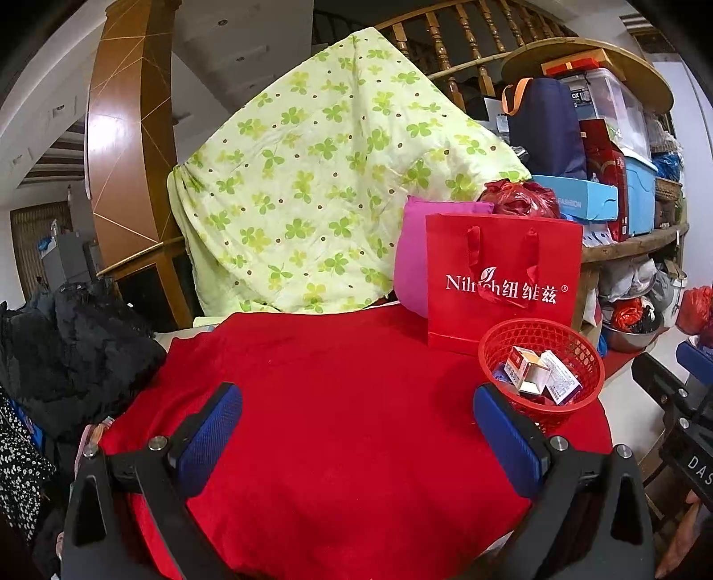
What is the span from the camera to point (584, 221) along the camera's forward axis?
0.540 meters

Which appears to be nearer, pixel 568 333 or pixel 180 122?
pixel 568 333

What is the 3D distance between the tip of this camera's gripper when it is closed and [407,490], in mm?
335

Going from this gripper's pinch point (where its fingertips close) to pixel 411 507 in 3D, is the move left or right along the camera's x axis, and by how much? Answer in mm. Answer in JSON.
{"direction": "right", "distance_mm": 81}

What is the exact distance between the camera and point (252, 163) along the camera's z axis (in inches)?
40.95

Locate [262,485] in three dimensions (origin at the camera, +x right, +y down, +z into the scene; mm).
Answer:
(-163, 312, 382)

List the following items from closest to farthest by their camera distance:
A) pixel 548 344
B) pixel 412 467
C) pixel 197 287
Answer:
1. pixel 412 467
2. pixel 548 344
3. pixel 197 287

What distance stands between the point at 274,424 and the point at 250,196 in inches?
37.76

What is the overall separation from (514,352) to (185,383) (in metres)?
0.821

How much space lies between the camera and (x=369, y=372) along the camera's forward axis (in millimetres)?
643

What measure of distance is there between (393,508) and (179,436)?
374 mm

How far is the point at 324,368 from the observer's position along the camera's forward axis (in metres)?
0.690

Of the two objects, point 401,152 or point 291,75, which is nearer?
point 401,152

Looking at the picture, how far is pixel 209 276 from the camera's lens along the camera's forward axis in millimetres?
1135

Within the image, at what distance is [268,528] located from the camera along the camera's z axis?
300 mm

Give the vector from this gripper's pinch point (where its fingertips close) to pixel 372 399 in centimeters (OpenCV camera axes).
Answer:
(3.5, 16.2, 42.3)

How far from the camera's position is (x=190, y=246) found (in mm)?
1075

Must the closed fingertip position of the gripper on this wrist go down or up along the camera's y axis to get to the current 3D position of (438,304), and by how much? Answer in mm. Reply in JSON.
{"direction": "up", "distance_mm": 38}

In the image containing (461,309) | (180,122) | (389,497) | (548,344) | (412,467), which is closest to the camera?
(389,497)

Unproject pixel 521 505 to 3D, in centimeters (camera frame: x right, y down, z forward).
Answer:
(24.3, 29.4, 26.6)

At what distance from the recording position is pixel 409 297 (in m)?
0.861

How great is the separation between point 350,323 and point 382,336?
0.512 ft

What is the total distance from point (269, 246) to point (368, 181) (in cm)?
50.0

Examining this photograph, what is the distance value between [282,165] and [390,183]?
1.640 feet

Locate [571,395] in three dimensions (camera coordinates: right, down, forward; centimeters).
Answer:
(30.5, 12.5, 28.2)

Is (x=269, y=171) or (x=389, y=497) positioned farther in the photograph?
(x=269, y=171)

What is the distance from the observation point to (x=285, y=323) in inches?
35.73
